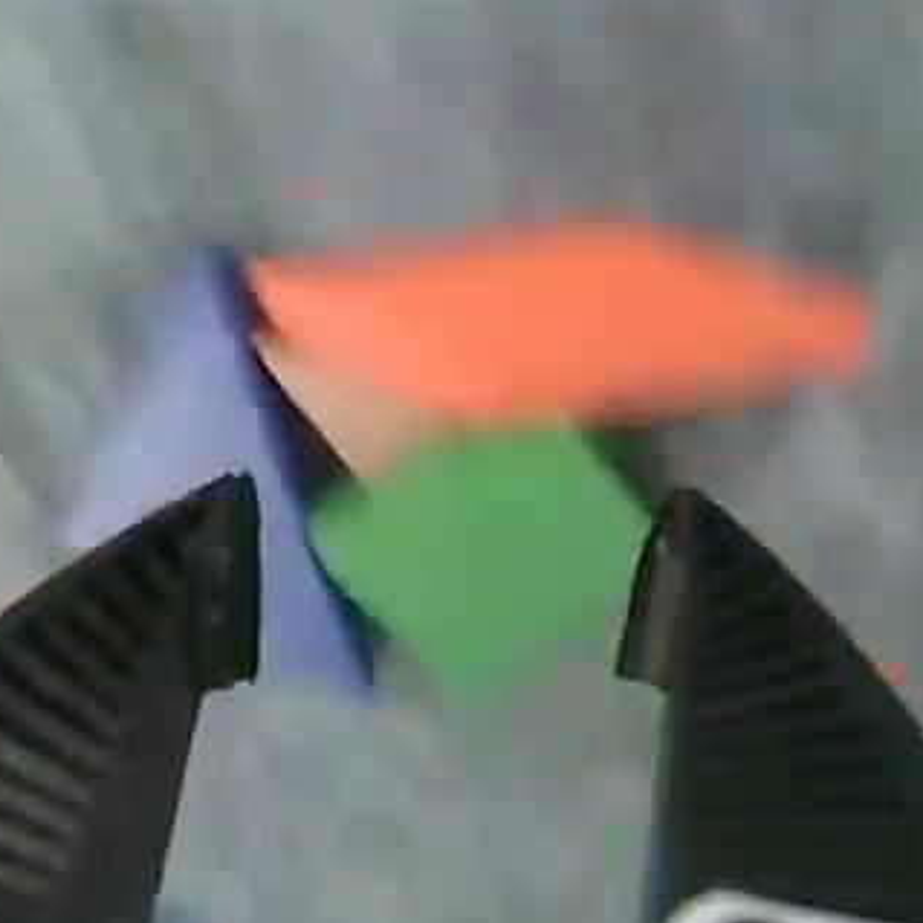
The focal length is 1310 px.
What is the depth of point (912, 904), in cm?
7.8
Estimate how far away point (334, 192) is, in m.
0.17
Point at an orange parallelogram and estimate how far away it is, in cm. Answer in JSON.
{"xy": [559, 316], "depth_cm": 15.9}
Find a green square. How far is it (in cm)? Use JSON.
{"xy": [478, 554], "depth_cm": 16.6}
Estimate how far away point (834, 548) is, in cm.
17.9
